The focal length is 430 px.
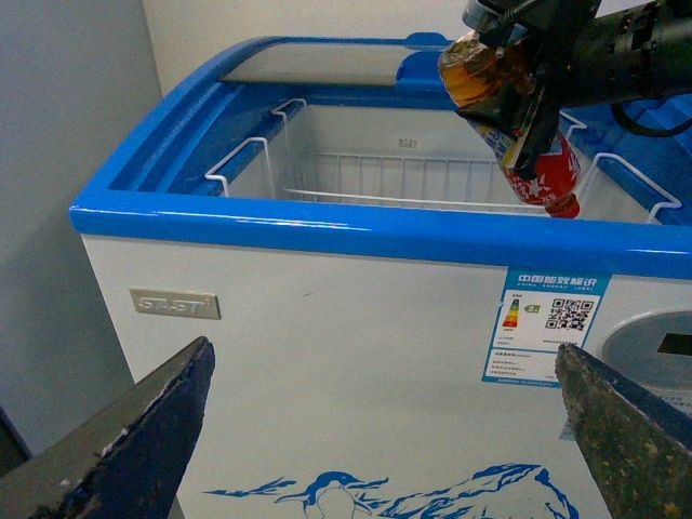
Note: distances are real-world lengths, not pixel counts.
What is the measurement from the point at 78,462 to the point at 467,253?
248mm

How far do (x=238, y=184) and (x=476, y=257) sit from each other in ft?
0.92

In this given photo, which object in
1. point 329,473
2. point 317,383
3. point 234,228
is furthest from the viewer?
point 329,473

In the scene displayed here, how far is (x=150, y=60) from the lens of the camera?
801 mm

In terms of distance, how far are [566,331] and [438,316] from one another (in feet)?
0.29

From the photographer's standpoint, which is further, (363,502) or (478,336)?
(363,502)

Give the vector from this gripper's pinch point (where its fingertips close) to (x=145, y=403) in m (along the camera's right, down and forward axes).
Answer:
(-0.043, 0.003, -0.028)

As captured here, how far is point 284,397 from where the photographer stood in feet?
1.22

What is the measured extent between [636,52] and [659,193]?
19.8 centimetres

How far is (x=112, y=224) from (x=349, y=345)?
194 millimetres

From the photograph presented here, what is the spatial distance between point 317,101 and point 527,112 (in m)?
0.52

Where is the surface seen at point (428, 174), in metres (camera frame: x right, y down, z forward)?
(0.152, -0.165, 0.791)

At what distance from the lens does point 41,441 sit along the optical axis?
584mm

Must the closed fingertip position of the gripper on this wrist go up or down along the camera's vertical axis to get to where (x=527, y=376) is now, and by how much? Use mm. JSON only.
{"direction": "down", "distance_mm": 64}

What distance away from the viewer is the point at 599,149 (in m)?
0.51

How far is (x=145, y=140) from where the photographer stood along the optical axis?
0.37 meters

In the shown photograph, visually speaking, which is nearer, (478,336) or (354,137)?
(478,336)

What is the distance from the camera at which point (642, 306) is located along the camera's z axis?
282 millimetres

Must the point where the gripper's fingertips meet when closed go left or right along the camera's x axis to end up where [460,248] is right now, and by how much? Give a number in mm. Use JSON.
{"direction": "right", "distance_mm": 64}

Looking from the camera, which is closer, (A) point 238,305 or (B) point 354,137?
(A) point 238,305

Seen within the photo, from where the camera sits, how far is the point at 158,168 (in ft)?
1.19

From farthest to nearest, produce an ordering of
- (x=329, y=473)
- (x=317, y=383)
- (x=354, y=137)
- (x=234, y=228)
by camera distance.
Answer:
1. (x=354, y=137)
2. (x=329, y=473)
3. (x=317, y=383)
4. (x=234, y=228)

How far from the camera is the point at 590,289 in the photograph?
0.922ft

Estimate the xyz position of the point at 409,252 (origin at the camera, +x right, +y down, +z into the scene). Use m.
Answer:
(0.042, -0.008, 0.282)

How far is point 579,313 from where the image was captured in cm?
29.2

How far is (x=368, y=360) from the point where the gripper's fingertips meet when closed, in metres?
0.24

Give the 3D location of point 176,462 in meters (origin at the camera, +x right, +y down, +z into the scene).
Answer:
(-0.033, 0.039, 0.084)
